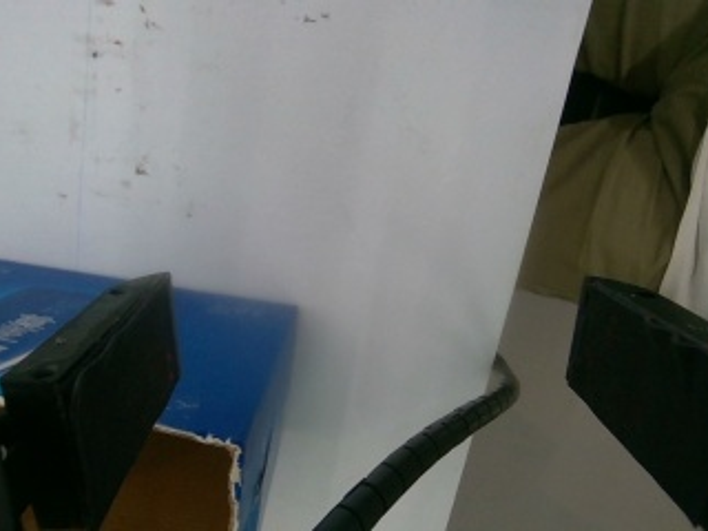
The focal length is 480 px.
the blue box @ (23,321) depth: 23 cm.
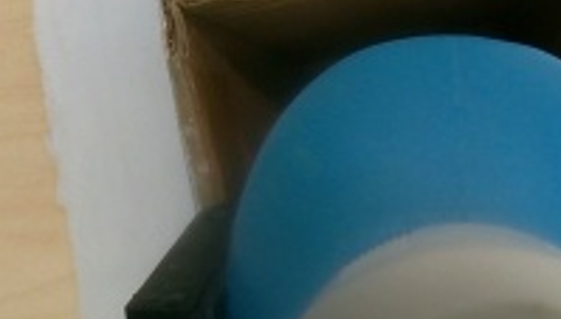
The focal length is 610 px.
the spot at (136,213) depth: 32 cm.
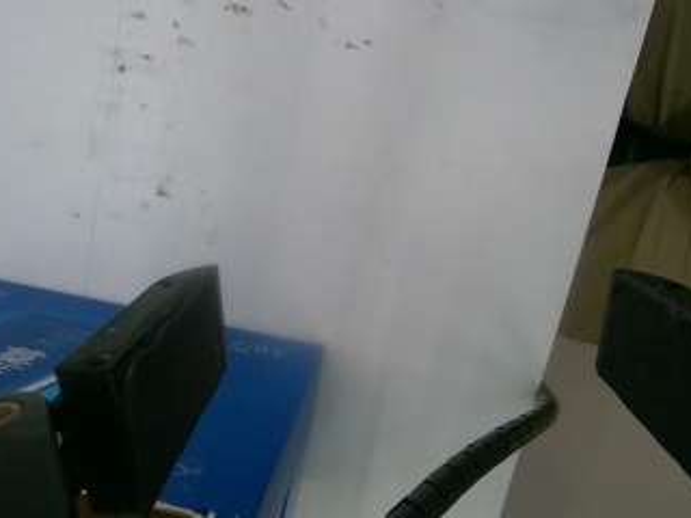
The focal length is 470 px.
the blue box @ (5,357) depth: 21 cm.
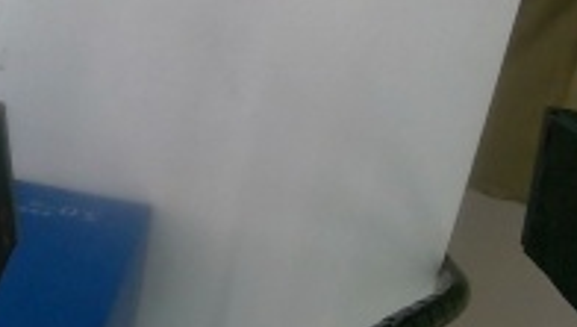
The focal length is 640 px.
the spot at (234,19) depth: 28 cm.
